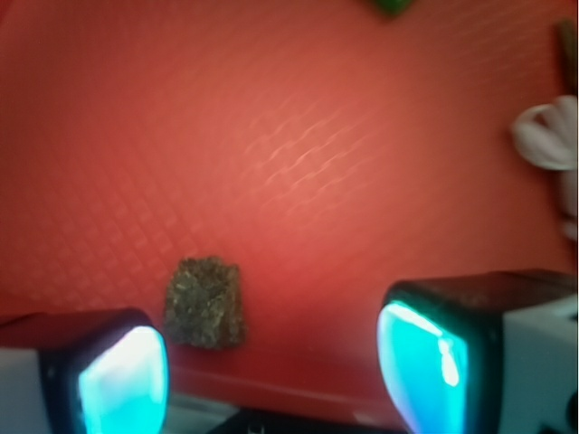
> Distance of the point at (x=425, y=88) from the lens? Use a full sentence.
The estimated depth of the point at (x=425, y=88) from the camera is 0.135 meters.
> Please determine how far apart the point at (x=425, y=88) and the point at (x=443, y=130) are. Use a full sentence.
Measured point to point, the point at (x=425, y=88) and the point at (x=443, y=130) are 0.022 meters apart.
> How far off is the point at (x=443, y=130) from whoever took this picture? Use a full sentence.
Along the camera's viewing axis, the point at (x=443, y=130) is 0.134 meters out.
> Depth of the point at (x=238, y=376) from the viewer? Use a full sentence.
Relative to the camera, the point at (x=238, y=376) sits at a depth of 0.109 meters.
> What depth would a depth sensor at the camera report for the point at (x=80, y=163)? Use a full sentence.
The z-distance from the camera to the point at (x=80, y=163) is 0.127 meters.
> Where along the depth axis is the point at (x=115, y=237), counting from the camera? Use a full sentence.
The camera sees the point at (x=115, y=237) at a depth of 0.125 meters.
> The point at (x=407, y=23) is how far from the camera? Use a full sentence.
Seen from the camera, the point at (x=407, y=23) lies at a depth of 0.137 meters.
